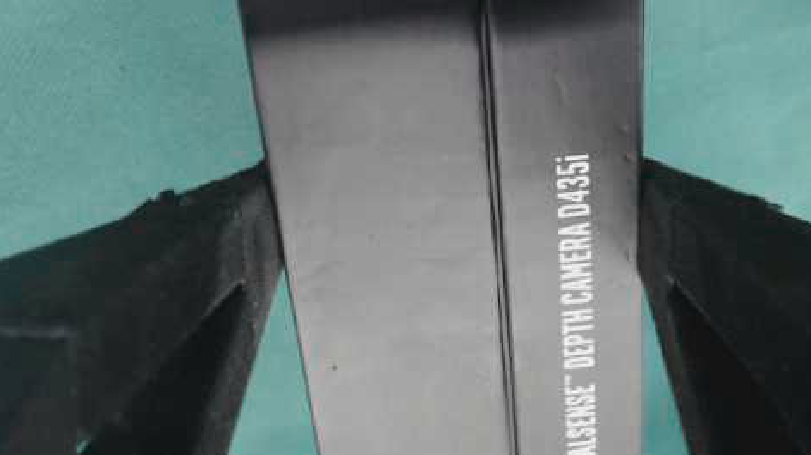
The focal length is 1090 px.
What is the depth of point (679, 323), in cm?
14.0
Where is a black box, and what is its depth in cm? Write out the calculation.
Position in the image: (430, 256)
Edges: (262, 129), (641, 129)
Size in the image = 641 - 262 = 379 px
Actual size ≈ 5.0 cm
Distance from the camera = focal length · actual size / size in the image = 1090 · 5.0 / 379 = 14.4 cm
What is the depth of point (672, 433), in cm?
30.9
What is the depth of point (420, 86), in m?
0.142
